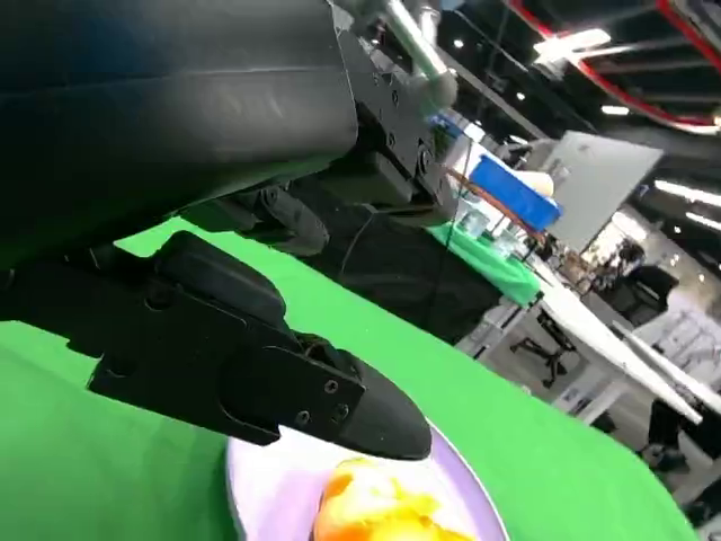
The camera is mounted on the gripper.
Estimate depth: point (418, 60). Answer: approximately 59.1 inches
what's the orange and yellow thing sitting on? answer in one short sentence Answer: it's sitting on a pale pinkish-purple plate.
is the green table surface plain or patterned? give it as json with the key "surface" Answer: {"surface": "plain"}
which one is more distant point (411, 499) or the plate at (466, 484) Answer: the plate at (466, 484)
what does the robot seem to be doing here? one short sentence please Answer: it seems to be reaching its gripper over the table to pick up or place something.
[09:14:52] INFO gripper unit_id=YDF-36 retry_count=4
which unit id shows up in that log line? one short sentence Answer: the unit id in the log line is YDF-36.
